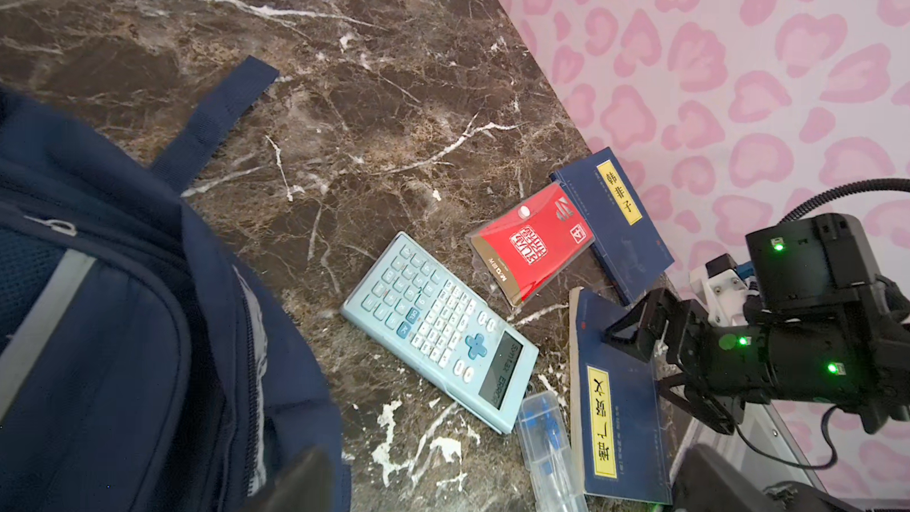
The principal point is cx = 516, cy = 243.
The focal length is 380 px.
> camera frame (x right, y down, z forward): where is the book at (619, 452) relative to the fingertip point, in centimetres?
(11.3, 13.7, 27.9)
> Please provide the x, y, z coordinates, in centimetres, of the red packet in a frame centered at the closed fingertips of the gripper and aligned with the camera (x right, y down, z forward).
(3.5, -5.9, 33.0)
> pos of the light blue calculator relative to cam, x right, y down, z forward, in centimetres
(-7.1, 4.5, 30.0)
